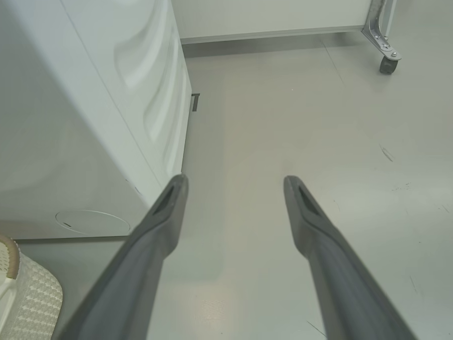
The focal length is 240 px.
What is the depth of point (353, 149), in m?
0.57
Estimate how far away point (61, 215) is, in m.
0.37
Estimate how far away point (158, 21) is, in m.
0.43
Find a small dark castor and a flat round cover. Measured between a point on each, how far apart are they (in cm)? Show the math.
Small dark castor: pixel (388, 66), depth ≈ 73.9 cm
Flat round cover: pixel (93, 222), depth ≈ 39.1 cm
Offset across the image ≈ 81.9 cm
Depth offset = 73.9 − 39.1 = 34.8 cm
Distance = √(offset across the image² + depth offset²) = √(81.9² + 34.8²) = 89.0 cm
